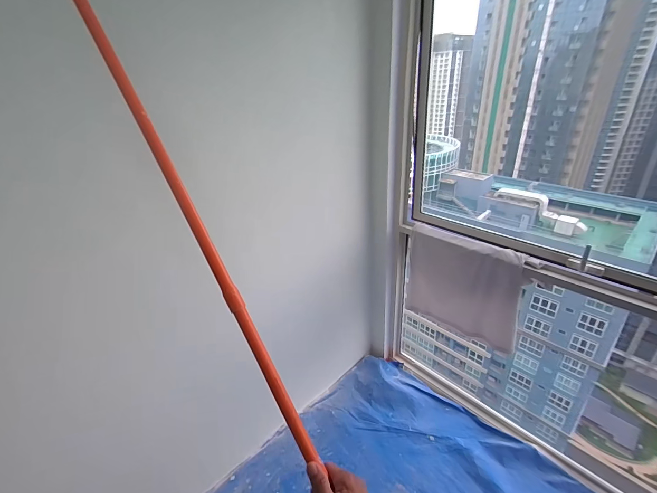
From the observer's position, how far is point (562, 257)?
1.157 metres

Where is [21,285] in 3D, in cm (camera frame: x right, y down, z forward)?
(-115.7, 14.6, 123.1)

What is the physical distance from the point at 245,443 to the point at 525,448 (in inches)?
51.88

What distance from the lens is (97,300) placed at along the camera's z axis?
4.664ft

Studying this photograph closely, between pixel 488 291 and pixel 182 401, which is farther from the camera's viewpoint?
pixel 182 401

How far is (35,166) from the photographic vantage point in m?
1.207

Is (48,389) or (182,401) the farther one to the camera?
(182,401)

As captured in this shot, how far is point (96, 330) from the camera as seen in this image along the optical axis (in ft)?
4.648

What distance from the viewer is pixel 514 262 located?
4.074 ft

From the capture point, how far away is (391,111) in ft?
4.434

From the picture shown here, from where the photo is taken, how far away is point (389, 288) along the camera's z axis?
5.789ft

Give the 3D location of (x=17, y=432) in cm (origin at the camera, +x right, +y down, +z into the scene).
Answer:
(-114.0, 68.2, 119.6)

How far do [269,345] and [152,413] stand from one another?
59.5 centimetres

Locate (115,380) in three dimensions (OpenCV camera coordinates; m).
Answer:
(-0.948, 0.597, 1.449)

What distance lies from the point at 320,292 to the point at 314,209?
0.437m

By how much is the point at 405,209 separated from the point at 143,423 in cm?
154.4

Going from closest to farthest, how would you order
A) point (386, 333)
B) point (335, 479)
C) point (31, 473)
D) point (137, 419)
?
point (335, 479) < point (31, 473) < point (137, 419) < point (386, 333)

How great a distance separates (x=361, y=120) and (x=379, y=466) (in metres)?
1.576

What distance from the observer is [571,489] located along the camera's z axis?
1419mm

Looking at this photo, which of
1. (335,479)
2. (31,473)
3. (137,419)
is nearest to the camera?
(335,479)

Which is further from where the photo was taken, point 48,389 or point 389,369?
point 389,369

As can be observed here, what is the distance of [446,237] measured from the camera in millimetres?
1419

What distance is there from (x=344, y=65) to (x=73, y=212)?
126.5cm
